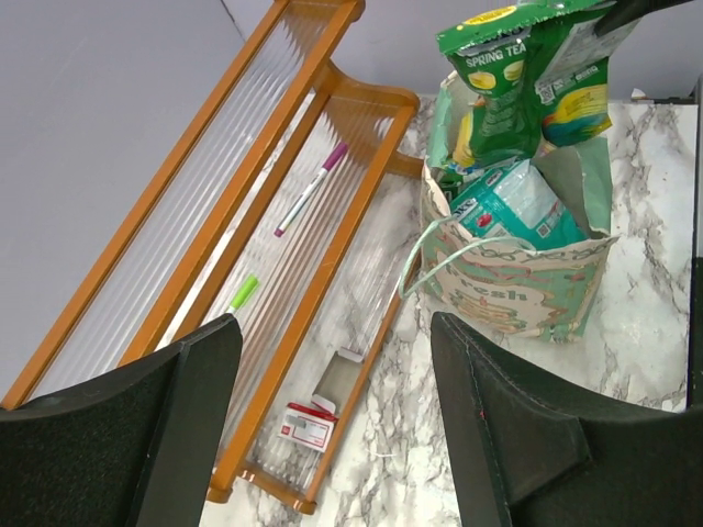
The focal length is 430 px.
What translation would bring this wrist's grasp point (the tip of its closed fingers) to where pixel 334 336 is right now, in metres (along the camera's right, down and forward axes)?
(-0.022, 0.075, 0.449)

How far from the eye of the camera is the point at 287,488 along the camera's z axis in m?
0.516

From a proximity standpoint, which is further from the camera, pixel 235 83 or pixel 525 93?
pixel 235 83

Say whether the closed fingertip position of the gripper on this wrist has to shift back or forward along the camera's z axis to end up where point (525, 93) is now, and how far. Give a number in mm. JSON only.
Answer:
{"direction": "forward", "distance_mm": 135}

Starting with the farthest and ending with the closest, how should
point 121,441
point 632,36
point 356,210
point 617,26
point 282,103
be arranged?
1. point 632,36
2. point 356,210
3. point 282,103
4. point 617,26
5. point 121,441

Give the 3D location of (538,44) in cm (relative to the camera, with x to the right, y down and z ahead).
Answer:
(10.6, -13.1, 24.8)

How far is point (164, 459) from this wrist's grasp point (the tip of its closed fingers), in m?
0.072

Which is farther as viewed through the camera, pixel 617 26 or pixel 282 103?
pixel 282 103

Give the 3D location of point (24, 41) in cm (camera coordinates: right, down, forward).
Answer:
(-37.8, -26.1, 48.8)

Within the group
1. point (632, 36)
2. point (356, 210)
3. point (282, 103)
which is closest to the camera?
point (282, 103)

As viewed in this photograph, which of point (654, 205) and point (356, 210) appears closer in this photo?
point (356, 210)

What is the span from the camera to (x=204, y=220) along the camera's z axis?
1.200 feet

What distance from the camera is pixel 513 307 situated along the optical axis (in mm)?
421

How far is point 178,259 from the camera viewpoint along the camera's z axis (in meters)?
0.356

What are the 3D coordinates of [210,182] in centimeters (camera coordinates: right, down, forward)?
(-13.0, -7.7, 38.4)

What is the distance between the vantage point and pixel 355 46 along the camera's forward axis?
2.463 feet

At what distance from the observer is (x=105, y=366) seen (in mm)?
333

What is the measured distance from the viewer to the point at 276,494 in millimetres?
493

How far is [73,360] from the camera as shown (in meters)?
0.343

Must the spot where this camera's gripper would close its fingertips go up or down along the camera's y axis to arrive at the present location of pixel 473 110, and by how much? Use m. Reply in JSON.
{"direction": "up", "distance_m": 0.129}

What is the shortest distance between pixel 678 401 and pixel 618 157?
330mm

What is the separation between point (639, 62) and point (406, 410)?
0.596 meters

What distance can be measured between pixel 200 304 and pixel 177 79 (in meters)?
0.419

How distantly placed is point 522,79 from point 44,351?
1.335ft

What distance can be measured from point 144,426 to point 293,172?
19.23 inches

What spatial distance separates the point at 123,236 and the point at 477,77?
0.311 m

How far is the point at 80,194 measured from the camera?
0.576 meters
